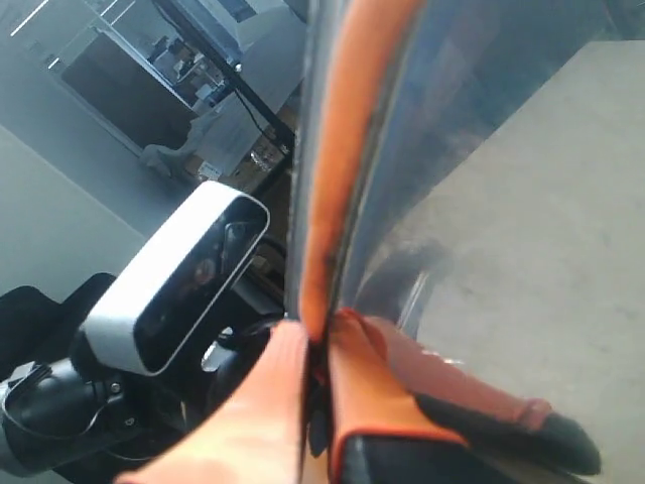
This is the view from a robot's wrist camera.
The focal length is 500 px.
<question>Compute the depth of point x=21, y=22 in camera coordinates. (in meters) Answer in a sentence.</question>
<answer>Seen from the camera, point x=21, y=22 lies at a depth of 2.44 meters.</answer>
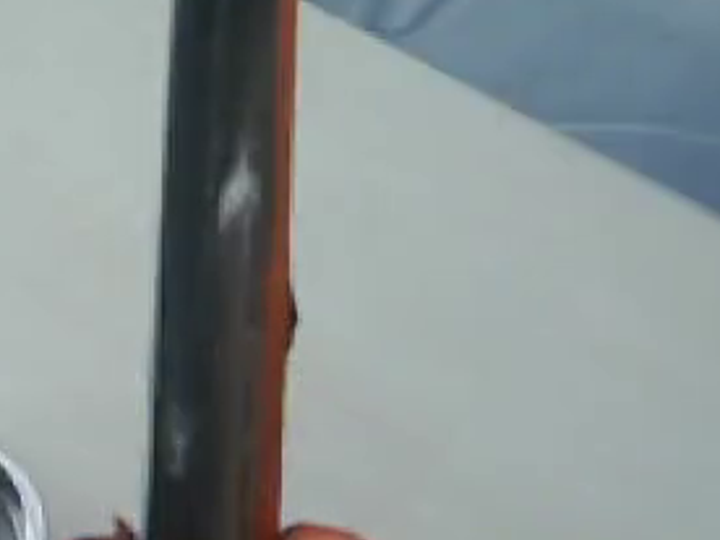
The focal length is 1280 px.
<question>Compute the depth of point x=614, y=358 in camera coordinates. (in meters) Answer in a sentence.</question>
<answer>Seen from the camera, point x=614, y=358 lies at a depth of 0.48 meters.</answer>
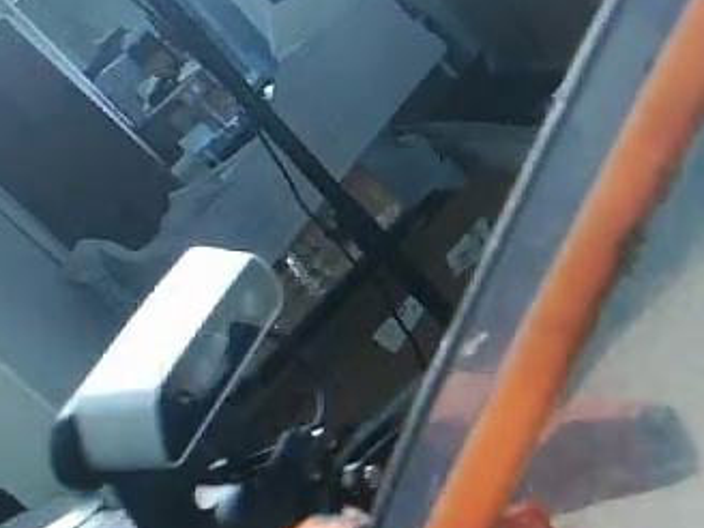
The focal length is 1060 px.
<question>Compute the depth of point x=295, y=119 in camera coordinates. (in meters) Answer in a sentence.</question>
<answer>Seen from the camera, point x=295, y=119 lies at a depth of 1.97 meters.</answer>
